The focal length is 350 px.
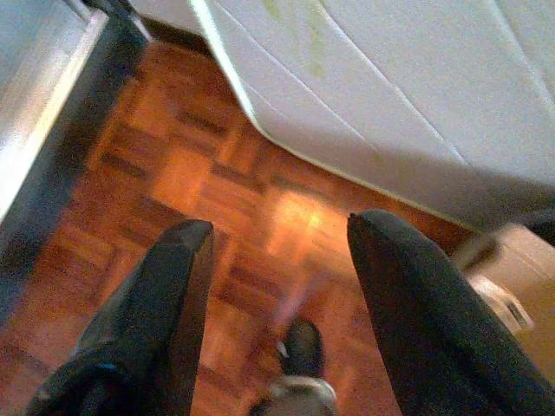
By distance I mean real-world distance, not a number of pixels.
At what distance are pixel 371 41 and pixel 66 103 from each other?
0.655 m

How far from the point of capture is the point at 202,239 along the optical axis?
0.083 metres

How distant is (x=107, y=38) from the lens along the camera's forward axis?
74.3 cm

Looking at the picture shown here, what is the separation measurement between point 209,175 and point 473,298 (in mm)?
697

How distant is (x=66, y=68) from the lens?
0.702m

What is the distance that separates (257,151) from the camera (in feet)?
2.394

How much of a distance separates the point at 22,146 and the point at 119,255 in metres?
0.275

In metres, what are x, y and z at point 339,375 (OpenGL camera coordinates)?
(0.115, -0.320, -0.651)

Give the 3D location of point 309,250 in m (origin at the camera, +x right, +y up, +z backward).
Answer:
(0.062, -0.092, -0.687)

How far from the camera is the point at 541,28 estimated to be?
21.1 centimetres

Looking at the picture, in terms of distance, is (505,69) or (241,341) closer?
(505,69)

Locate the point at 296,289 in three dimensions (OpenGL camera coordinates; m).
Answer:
(0.036, -0.167, -0.681)

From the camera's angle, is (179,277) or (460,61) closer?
(179,277)

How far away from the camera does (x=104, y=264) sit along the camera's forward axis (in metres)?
0.739

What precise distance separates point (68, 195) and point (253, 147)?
1.383 ft

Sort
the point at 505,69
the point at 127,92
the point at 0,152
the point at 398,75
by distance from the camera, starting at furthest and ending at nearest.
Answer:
the point at 127,92, the point at 0,152, the point at 398,75, the point at 505,69

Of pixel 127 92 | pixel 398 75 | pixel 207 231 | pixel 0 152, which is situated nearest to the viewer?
pixel 207 231

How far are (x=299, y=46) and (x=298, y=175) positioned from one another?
1.244 ft

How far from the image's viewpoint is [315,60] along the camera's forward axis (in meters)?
0.350

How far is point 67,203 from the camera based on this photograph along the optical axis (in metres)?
0.763

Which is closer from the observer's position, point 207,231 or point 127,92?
point 207,231

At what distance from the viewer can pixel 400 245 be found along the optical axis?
7.4 cm

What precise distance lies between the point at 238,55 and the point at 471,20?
26.1 centimetres
